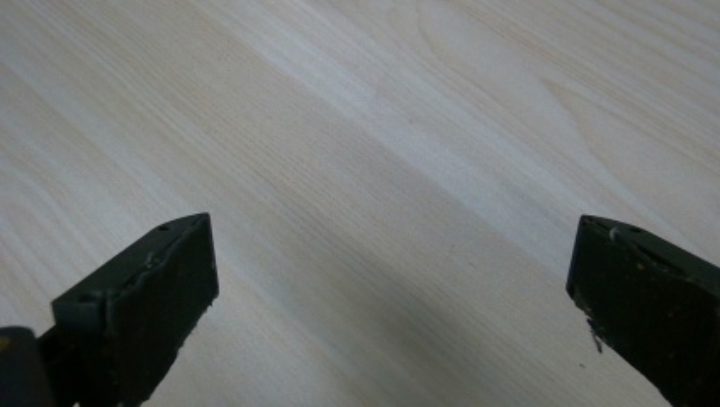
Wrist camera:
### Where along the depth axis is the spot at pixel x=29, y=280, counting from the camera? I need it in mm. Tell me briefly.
Maybe 152 millimeters.

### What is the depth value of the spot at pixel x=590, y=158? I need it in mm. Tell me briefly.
The camera is 154 millimeters from the spot at pixel x=590, y=158.

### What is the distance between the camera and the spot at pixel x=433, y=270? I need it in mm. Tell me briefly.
Close to 146 millimeters.

